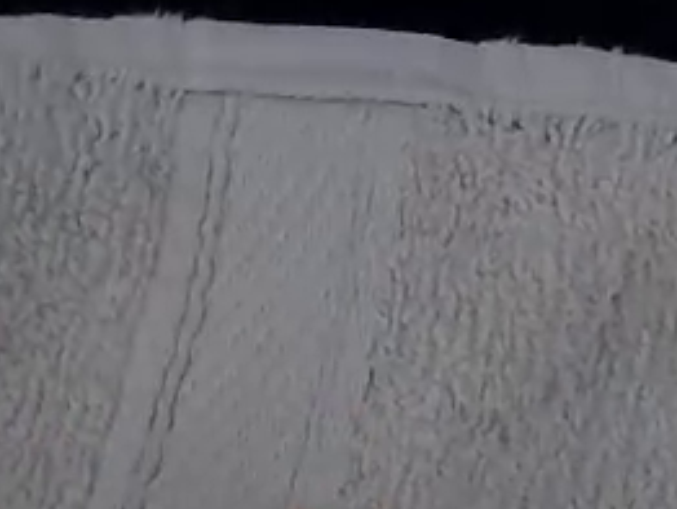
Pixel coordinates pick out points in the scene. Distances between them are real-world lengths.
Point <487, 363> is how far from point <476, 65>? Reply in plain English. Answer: The actual distance between point <476, 65> and point <487, 363> is close to 3.3 centimeters.
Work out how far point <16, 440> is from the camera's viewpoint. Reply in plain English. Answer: The distance from the camera to point <16, 440> is 16.1 centimeters.
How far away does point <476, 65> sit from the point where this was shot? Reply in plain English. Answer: Seen from the camera, point <476, 65> lies at a depth of 15.8 centimeters.
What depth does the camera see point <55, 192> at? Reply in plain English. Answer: The depth of point <55, 192> is 16.6 centimeters.
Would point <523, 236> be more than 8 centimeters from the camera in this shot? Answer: Yes
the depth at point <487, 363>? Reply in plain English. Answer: From the lens, point <487, 363> is about 15.0 centimeters away.
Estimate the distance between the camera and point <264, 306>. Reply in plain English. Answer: The camera is separated from point <264, 306> by 15.7 centimeters.
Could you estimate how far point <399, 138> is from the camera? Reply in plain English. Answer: The camera is separated from point <399, 138> by 15.8 centimeters.
